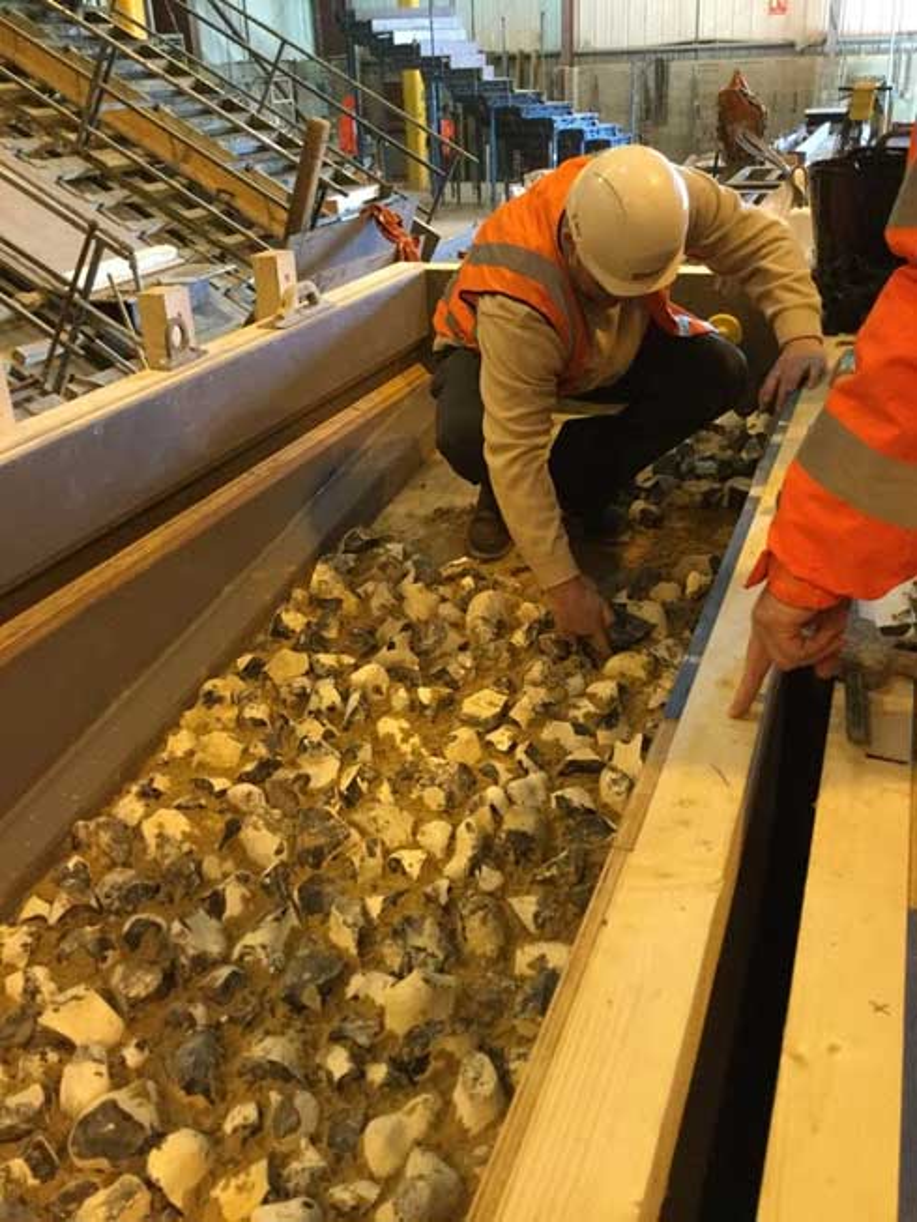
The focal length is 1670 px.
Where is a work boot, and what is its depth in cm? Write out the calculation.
Pixel: (487, 528)
Opposite edges: (483, 483), (491, 558)
Apparent size = sqrt((491 - 483)**2 + (558 - 483)**2) = 75 px
Real size ~ 14.8 cm
Depth = focal length * real size / apparent size = 1670 * 14.8 / 75 = 329.5 cm
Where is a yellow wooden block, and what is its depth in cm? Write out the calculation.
Pixel: (167, 326)
Opposite edges: (163, 285), (171, 367)
Apparent size = sqrt((171 - 163)**2 + (367 - 285)**2) = 82 px
Real size ~ 14.7 cm
Depth = focal length * real size / apparent size = 1670 * 14.7 / 82 = 299.4 cm
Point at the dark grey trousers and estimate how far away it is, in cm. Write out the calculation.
Pixel: (601, 442)
Opposite edges: (436, 442), (743, 390)
Apparent size = sqrt((743 - 436)**2 + (442 - 390)**2) = 311 px
Real size ~ 59.5 cm
Depth = focal length * real size / apparent size = 1670 * 59.5 / 311 = 319.5 cm
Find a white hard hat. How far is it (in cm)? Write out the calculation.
Pixel: (629, 219)
Opposite edges: (625, 145), (635, 296)
Apparent size = sqrt((635 - 625)**2 + (296 - 145)**2) = 151 px
Real size ~ 24.1 cm
Depth = focal length * real size / apparent size = 1670 * 24.1 / 151 = 266.5 cm
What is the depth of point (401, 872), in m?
2.49
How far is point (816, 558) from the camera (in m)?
2.01
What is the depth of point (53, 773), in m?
2.68
